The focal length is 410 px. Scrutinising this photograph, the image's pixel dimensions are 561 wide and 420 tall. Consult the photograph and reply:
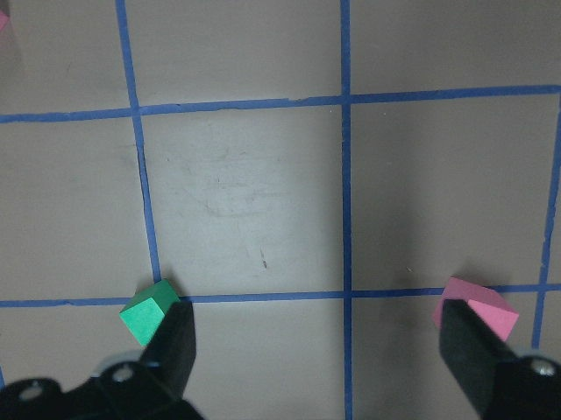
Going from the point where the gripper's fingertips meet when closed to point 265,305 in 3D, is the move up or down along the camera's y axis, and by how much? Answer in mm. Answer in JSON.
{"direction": "down", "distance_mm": 86}

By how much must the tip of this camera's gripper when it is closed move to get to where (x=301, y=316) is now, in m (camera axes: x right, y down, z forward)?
(0.007, 0.100, 0.369)

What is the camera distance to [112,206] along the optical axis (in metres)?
0.50

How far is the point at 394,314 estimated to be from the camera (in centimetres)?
52.3

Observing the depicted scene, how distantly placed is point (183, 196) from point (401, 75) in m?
0.28

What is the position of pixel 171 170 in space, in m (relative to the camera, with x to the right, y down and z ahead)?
(-0.137, -0.046, 0.485)

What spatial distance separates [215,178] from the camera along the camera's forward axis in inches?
19.11

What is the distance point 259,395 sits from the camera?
560mm

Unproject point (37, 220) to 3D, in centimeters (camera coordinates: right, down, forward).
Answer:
(-30.9, 1.5, 50.5)

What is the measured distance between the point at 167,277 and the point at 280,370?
0.20m

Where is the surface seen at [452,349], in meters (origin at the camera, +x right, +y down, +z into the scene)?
(0.054, 0.046, 0.134)

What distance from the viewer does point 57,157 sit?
0.48m

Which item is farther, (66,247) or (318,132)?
(66,247)

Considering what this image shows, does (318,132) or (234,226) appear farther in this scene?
(234,226)

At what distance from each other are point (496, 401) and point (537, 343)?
0.55m

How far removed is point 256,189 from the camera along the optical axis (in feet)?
1.60

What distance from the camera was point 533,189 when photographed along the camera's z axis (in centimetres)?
47.6

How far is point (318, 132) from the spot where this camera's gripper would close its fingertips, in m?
0.33

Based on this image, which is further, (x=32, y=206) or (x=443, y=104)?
(x=32, y=206)

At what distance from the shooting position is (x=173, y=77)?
45.7 centimetres

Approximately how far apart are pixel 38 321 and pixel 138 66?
361mm

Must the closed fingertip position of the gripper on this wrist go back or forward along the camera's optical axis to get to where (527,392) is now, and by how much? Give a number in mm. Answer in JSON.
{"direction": "back", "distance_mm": 70}

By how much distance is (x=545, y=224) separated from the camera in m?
0.49

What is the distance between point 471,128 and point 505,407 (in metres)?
0.43

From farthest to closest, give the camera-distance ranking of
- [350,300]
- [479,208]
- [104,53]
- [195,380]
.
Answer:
1. [195,380]
2. [350,300]
3. [479,208]
4. [104,53]

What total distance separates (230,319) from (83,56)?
0.36 metres

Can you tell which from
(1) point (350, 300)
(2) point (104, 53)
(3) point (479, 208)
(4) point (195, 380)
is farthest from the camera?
(4) point (195, 380)
